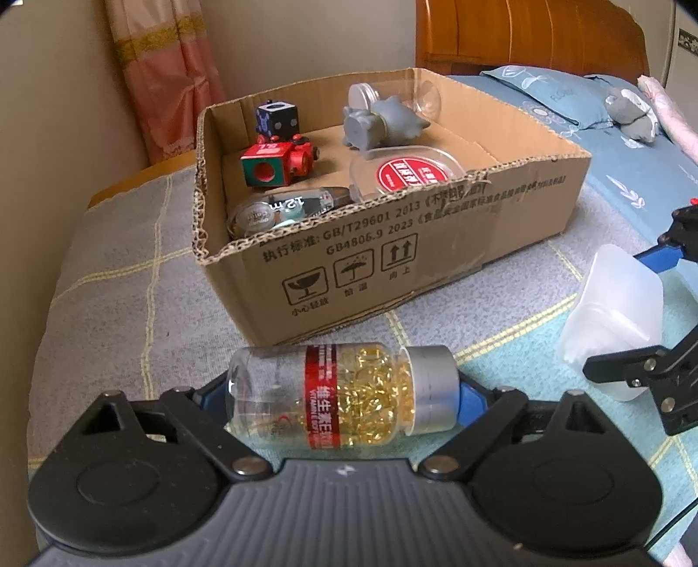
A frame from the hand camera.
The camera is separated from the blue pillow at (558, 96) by 680 mm.
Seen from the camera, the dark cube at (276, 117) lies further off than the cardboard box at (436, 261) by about 77 mm.
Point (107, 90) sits 466 mm from the camera.
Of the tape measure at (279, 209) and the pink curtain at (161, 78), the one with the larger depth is the pink curtain.
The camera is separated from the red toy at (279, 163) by 227 mm.
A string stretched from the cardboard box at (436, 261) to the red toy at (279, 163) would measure 138 mm.
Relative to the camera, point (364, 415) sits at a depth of 111 mm.
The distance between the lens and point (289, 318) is 159 mm.
